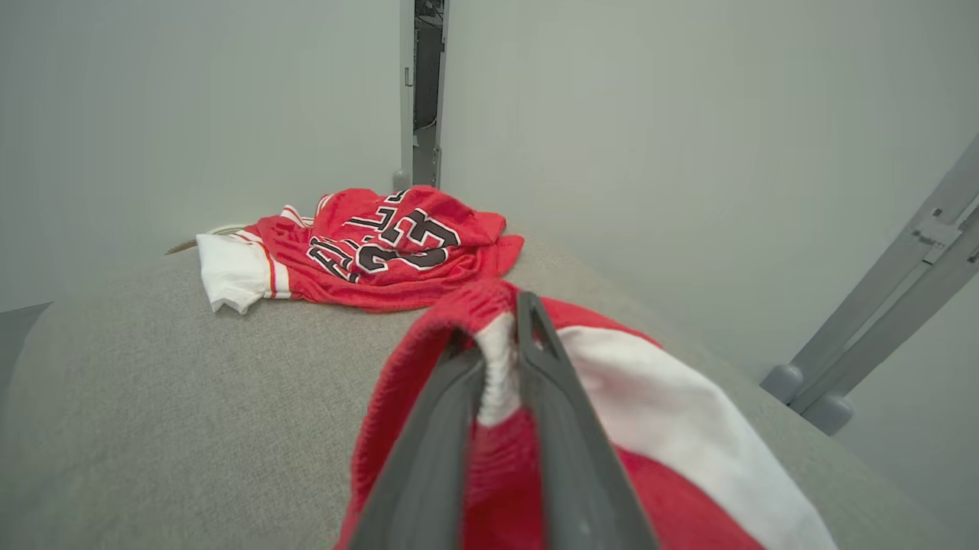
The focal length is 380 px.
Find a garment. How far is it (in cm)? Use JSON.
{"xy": [385, 250], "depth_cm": 33.4}
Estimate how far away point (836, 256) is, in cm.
46.1
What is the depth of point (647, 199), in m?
0.64
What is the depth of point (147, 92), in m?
0.55
